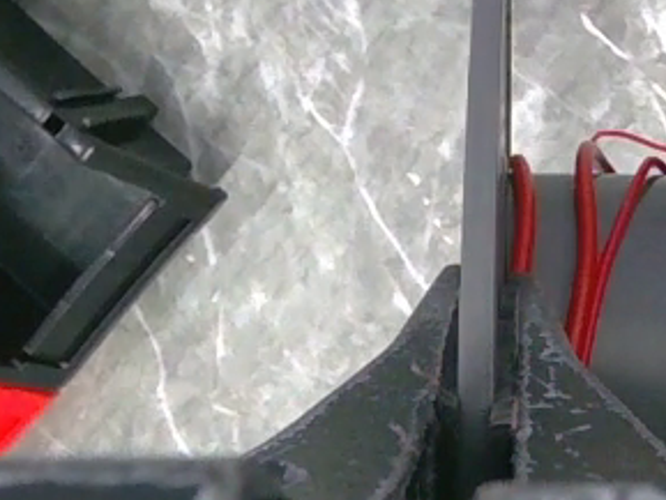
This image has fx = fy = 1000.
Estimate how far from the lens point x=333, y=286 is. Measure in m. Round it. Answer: 0.46
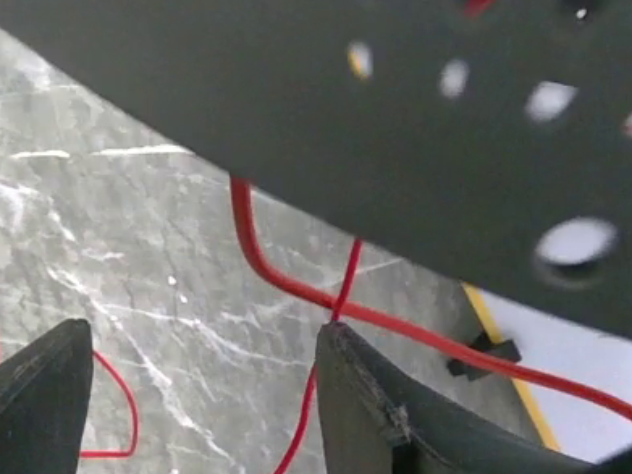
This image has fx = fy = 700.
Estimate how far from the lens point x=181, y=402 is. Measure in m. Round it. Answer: 0.34
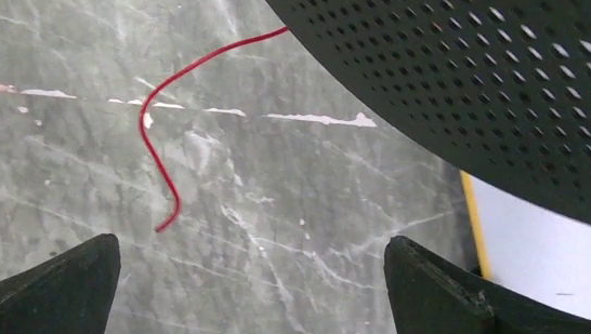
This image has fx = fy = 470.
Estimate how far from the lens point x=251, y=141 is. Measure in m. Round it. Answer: 0.29
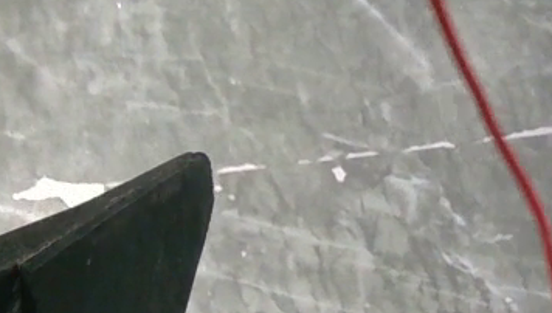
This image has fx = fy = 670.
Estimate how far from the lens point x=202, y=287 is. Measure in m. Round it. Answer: 0.34
